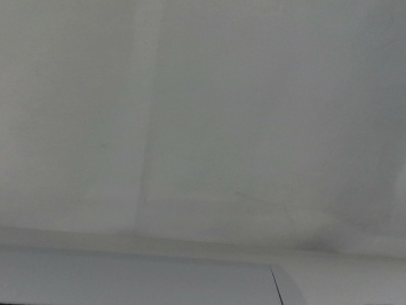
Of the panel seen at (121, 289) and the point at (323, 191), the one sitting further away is the point at (323, 191).
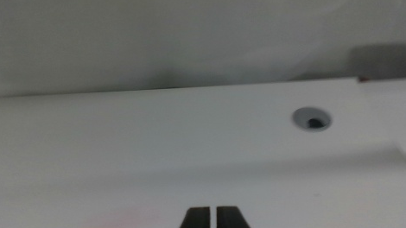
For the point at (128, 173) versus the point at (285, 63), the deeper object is the point at (285, 63).
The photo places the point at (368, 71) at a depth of 73 cm.
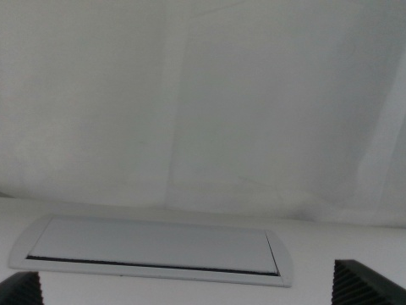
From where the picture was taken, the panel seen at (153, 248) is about 48 cm away.
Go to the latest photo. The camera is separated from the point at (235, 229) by 55 cm.
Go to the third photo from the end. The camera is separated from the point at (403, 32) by 51 cm.
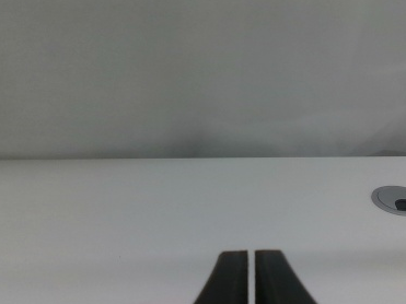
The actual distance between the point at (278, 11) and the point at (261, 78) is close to 8 cm.
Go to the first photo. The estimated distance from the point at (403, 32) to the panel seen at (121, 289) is 36 cm.
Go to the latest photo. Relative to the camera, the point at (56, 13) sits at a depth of 53 cm.
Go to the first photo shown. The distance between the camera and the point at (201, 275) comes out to 52 cm.
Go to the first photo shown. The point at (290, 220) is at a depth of 59 cm.
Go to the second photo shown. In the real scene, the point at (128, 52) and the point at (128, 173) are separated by 22 cm, point to point.
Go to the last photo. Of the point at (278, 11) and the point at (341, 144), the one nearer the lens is the point at (278, 11).
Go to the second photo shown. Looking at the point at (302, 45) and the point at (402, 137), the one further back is the point at (302, 45).
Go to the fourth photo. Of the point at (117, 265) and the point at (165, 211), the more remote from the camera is the point at (165, 211).
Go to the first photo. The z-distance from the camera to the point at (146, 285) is 49 cm.
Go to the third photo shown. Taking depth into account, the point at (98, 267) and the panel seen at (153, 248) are 7 cm apart.
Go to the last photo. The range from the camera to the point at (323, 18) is 55 cm.
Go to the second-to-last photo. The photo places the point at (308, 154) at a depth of 56 cm.
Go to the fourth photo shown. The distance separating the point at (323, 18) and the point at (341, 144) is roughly 17 cm.
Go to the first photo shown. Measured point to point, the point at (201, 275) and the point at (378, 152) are 23 cm apart.
